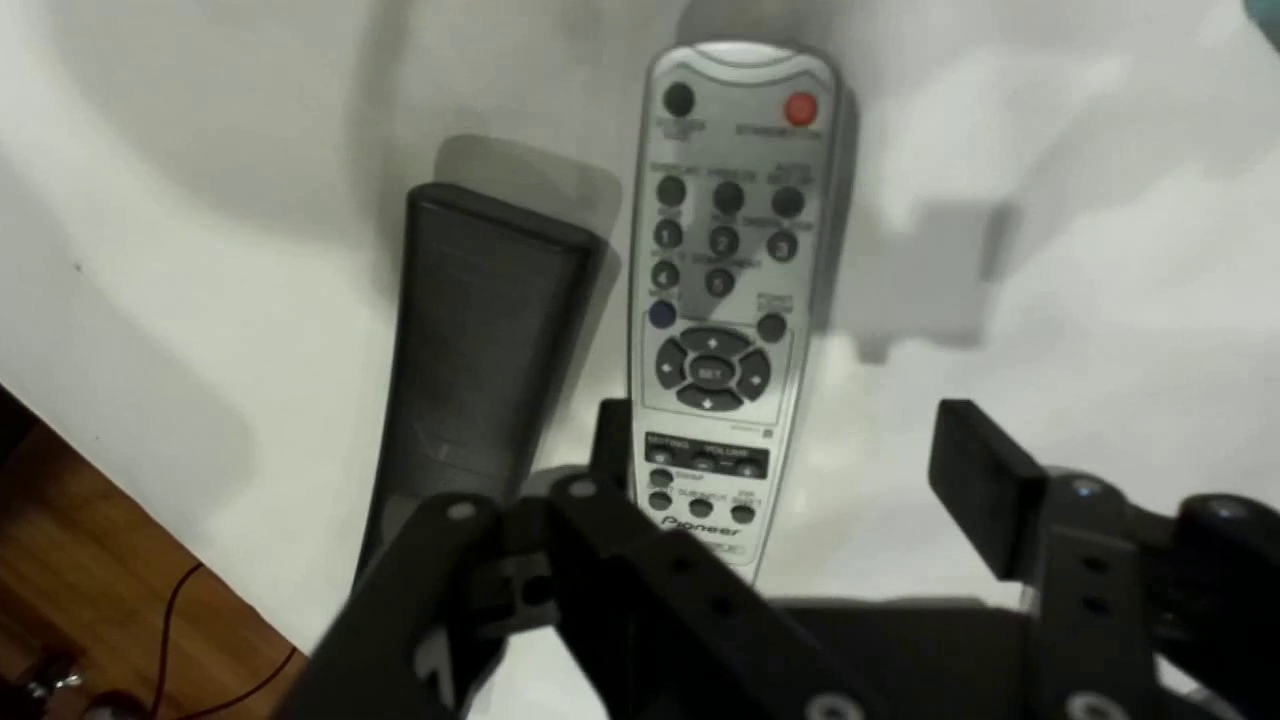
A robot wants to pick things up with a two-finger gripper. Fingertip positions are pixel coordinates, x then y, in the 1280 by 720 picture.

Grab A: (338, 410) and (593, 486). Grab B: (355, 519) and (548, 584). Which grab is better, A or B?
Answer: A

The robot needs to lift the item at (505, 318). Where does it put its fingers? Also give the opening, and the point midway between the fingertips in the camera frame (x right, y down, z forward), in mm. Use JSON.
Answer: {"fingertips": [[371, 363], [588, 434]], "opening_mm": 73, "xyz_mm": [-53, 11, 232]}

